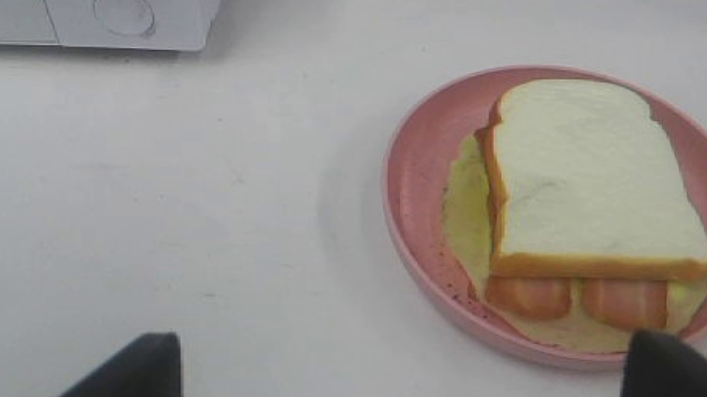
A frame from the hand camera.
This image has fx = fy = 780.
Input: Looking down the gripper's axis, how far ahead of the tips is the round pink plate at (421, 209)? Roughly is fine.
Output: 31 centimetres
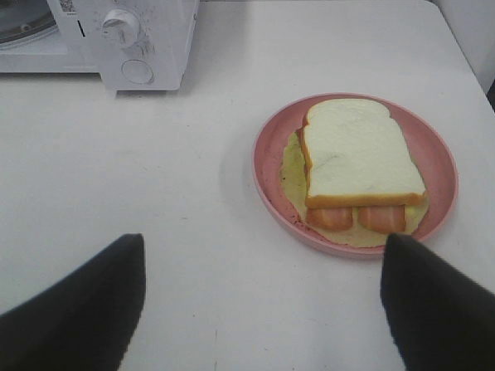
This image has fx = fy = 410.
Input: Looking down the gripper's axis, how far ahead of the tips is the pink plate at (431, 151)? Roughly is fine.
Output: 32 centimetres
